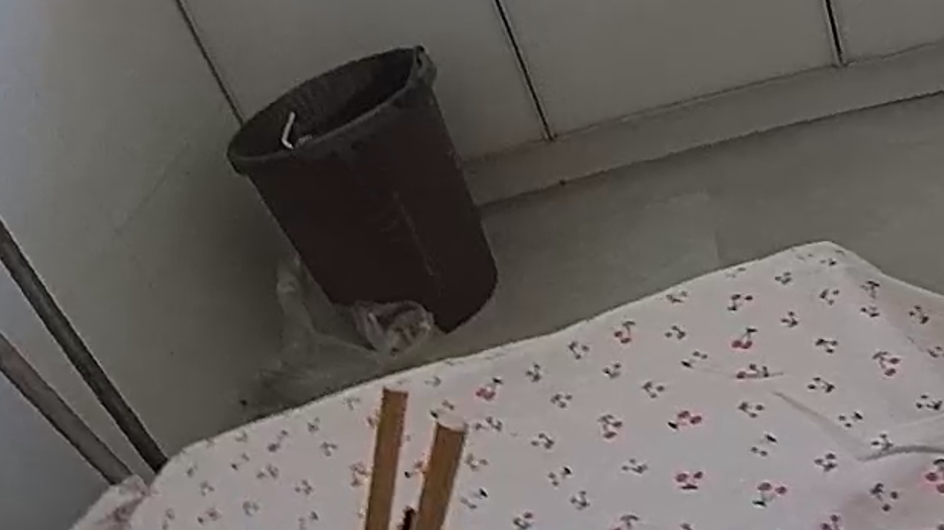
### If the dark waste bin at pixel (355, 166) were picked up and set down at the cherry-print cloth at pixel (875, 513), which way would it have moved across the image: left or right?
right

### in the photo, does the cherry-print cloth at pixel (875, 513) have to go down or up to get to the dark waste bin at pixel (355, 166)?
up

### Does the dark waste bin at pixel (355, 166) measure under 50 centimetres across? Yes or no?
yes

### If someone dragged the dark waste bin at pixel (355, 166) to the cherry-print cloth at pixel (875, 513), would that drag bring the object closer to the camera or farther from it?
closer

